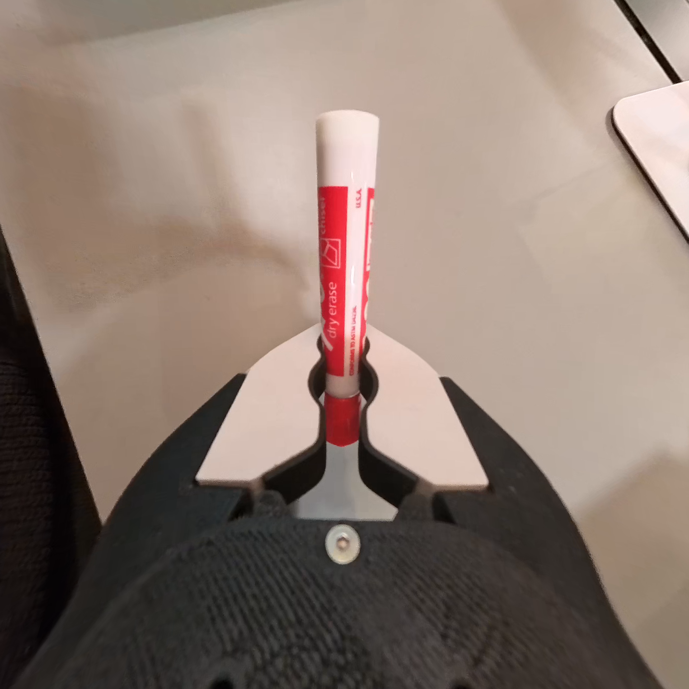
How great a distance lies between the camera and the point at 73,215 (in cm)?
17.0

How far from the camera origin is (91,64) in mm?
192

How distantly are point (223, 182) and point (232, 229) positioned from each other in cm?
3.5

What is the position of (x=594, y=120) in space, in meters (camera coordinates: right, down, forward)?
(0.229, -0.206, 0.265)

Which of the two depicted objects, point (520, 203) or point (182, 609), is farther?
point (520, 203)

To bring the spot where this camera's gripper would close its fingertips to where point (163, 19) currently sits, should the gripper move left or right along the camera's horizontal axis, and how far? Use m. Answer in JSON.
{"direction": "left", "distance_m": 0.131}

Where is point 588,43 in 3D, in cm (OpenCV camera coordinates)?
(24.2, -29.9, 28.7)

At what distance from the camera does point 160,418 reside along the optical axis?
156 mm

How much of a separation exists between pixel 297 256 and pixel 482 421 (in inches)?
5.95

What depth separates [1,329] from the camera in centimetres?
18.5

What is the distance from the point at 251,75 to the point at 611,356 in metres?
0.336

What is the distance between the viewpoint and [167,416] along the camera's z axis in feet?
0.515

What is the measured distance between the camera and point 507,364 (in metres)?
0.199

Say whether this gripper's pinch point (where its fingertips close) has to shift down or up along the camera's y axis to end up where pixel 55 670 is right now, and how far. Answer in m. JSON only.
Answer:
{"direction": "down", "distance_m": 0.052}

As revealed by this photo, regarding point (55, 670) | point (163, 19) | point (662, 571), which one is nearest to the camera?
point (55, 670)

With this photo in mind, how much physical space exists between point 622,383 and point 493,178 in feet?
0.599

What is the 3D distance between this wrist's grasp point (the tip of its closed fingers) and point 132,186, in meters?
0.164

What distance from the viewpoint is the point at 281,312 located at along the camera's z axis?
0.590 ft

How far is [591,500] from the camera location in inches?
7.39

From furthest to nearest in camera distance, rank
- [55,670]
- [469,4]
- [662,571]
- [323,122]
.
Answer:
[469,4], [662,571], [323,122], [55,670]

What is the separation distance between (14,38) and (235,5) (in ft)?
0.487

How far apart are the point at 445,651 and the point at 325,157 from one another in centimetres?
10.5

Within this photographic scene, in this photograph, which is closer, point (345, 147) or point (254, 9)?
point (345, 147)

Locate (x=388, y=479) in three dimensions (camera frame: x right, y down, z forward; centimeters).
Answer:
(1.1, 3.3, 7.1)

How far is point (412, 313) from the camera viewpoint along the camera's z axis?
0.195 meters

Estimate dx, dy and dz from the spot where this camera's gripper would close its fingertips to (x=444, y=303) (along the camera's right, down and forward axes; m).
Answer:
(0.070, -0.021, 0.055)

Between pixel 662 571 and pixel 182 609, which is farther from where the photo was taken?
pixel 662 571
